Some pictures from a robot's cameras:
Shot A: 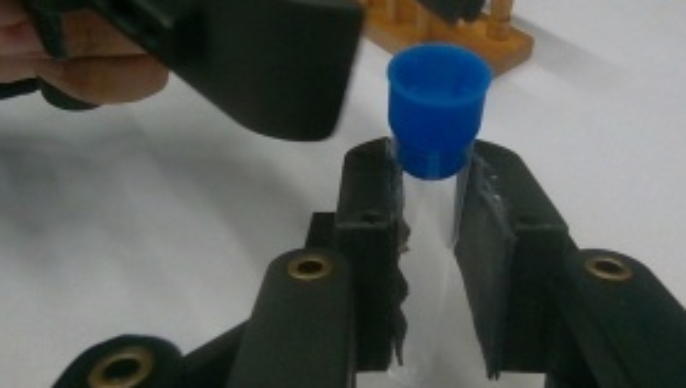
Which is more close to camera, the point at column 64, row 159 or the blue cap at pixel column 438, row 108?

The blue cap at pixel column 438, row 108.

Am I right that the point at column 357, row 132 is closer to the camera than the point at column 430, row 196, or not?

No.

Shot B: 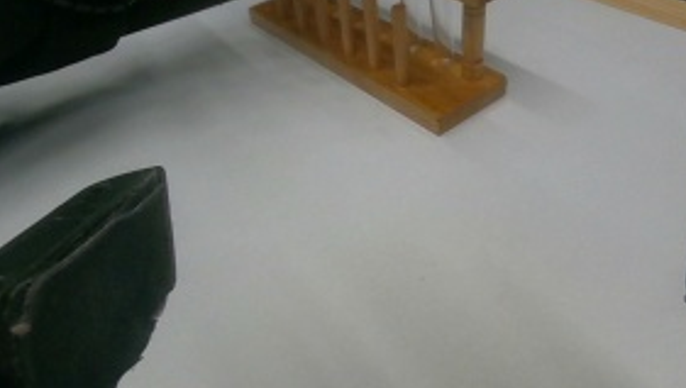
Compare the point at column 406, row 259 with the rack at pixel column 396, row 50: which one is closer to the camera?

The point at column 406, row 259.

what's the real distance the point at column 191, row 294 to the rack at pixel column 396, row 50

Approx. 7.6 inches.

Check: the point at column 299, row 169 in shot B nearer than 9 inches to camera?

No.

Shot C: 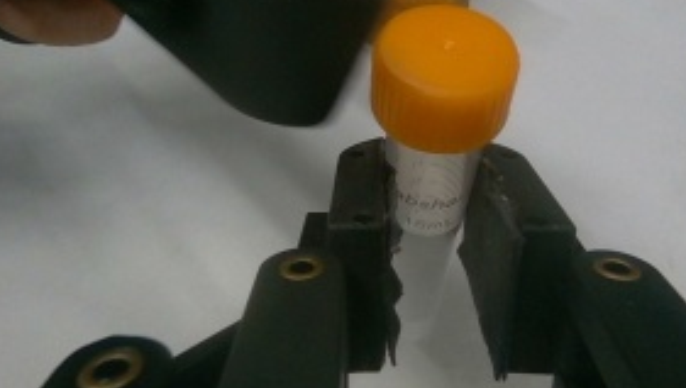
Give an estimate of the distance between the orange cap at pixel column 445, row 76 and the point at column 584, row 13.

Approx. 11.9 inches.

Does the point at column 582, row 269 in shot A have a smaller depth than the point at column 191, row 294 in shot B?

Yes.

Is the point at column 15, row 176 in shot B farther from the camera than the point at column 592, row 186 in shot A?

Yes.

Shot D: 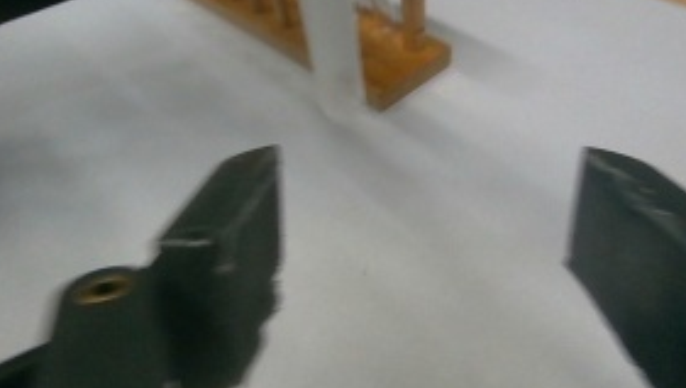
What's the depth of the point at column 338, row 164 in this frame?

Approx. 11.5 inches.

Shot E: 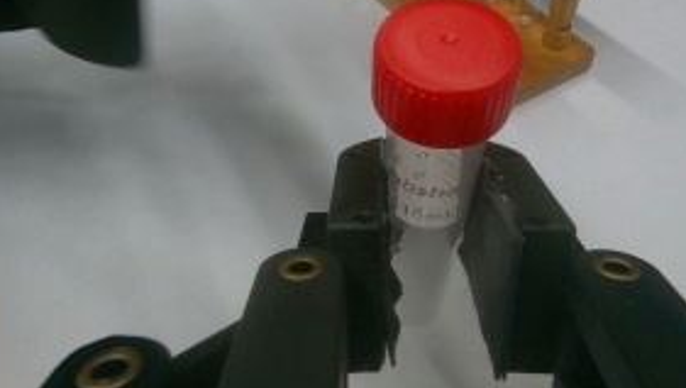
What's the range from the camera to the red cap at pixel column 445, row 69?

Approx. 2.4 inches.

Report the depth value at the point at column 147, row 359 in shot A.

Approx. 2.4 inches.

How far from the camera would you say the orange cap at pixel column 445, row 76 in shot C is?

Approx. 2.4 inches.

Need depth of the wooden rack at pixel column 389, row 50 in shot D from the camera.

Approx. 13.2 inches.

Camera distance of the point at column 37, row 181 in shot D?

Approx. 12.1 inches.

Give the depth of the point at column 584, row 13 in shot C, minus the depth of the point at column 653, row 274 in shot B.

2.7 inches.

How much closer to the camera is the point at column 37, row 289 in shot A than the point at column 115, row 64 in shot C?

3.0 inches.

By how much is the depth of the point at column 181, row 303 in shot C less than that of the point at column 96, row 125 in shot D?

4.6 inches.

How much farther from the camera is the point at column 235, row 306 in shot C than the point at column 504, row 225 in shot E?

5.5 inches.

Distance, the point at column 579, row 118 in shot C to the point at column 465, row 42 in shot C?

Approx. 8.9 inches.

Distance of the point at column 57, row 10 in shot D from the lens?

Approx. 17.4 inches.

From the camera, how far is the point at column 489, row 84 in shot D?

Approx. 12.9 inches.

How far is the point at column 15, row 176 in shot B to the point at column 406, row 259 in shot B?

Approx. 10.3 inches.

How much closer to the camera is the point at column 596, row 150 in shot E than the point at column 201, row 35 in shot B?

8.2 inches.

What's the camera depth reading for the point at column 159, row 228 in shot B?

Approx. 3.3 inches.

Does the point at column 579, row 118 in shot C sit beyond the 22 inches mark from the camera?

No.

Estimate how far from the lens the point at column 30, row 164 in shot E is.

Approx. 11.2 inches.

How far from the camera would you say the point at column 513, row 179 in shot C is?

Approx. 3.3 inches.

